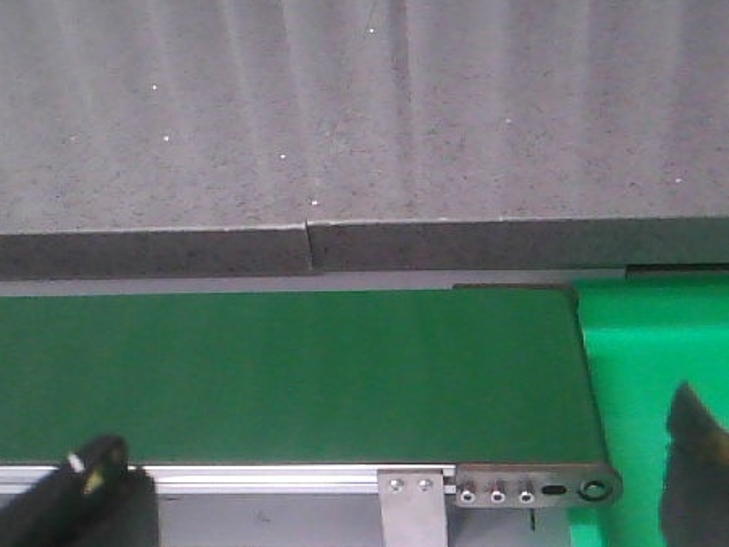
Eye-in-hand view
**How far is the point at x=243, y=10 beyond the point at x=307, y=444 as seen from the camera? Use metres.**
Close to 0.609 m.

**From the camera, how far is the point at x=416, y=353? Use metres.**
Somewhere near 0.469 m.

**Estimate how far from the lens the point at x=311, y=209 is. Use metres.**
It's about 0.573 m away.

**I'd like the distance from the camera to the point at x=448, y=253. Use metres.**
Somewhere near 0.559 m.

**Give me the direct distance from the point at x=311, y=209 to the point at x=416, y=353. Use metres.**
Just about 0.156 m.

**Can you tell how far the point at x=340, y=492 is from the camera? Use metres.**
The camera is 0.412 m from the point at x=340, y=492.

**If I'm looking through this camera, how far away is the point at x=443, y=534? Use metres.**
The depth is 0.424 m.

